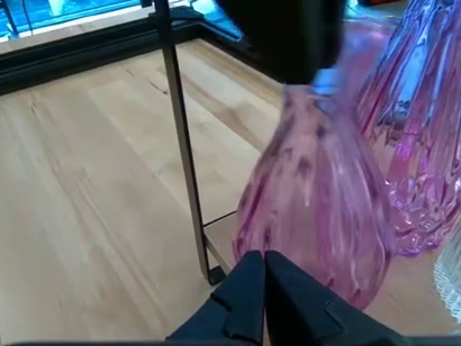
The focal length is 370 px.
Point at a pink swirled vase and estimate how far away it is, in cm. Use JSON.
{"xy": [312, 215], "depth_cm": 11.5}
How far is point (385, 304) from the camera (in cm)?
16.2
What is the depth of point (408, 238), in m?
0.167
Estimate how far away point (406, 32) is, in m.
0.130
